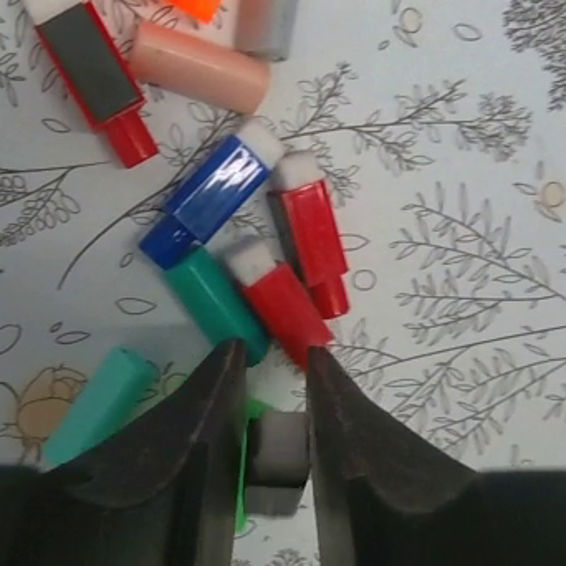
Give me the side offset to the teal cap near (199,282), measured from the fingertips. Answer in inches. Left 0.7 in
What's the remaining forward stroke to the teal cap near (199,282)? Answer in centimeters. ~1.3 cm
